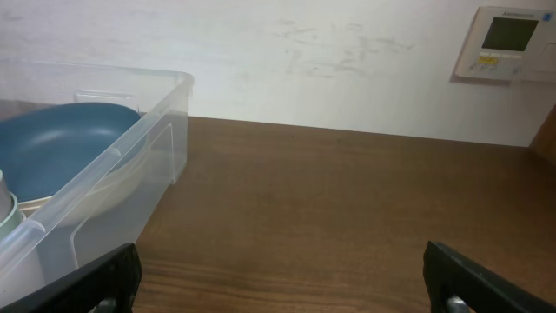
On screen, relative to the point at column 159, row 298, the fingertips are higher.
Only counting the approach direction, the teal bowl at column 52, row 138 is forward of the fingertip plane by 12 inches.
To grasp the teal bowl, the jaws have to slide left.
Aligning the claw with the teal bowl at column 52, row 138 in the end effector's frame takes 13 inches left and 3 inches down.
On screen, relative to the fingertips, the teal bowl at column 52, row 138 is higher.
